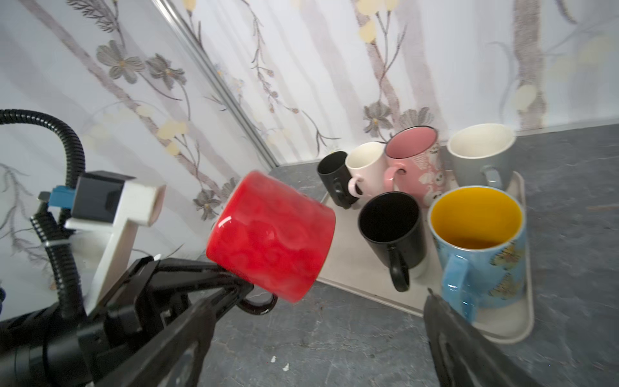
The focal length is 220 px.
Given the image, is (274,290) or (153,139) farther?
(153,139)

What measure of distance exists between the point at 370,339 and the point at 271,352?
16.8cm

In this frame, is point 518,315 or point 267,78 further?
point 267,78

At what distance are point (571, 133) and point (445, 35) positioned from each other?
0.898ft

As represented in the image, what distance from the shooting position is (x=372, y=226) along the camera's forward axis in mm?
342

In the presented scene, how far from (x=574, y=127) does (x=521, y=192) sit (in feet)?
0.649

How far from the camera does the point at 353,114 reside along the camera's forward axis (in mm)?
634

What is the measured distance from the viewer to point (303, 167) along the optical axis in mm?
787

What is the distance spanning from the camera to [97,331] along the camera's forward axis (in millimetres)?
140

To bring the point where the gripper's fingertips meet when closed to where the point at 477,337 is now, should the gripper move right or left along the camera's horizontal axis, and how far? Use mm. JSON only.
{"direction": "right", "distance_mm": 52}

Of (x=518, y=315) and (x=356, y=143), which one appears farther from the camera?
(x=356, y=143)

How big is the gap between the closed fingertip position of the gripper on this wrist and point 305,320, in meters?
0.319

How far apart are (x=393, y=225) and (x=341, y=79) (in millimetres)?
405

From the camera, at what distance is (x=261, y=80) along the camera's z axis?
2.335 ft

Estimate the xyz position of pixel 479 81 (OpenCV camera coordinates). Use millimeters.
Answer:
(330, -200, 447)

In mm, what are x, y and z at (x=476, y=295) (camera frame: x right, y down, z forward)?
(177, 114, 244)

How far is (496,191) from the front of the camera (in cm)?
23.7

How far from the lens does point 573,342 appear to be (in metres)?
0.215

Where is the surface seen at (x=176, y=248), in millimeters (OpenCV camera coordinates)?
(-450, 185, 693)

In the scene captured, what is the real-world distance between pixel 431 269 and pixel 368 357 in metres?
0.146

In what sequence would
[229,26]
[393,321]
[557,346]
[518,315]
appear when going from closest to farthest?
[557,346] → [518,315] → [393,321] → [229,26]

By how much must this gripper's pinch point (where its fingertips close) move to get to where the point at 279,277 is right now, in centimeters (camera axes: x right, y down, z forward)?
(-2.8, 1.4, 7.1)

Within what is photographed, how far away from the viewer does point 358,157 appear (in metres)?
0.474

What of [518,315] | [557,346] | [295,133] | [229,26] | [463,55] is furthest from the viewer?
[295,133]

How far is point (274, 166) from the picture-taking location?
3.133ft

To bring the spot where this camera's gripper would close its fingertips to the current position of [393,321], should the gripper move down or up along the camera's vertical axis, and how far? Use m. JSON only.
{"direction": "down", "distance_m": 0.127}

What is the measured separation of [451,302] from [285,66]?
64.9cm
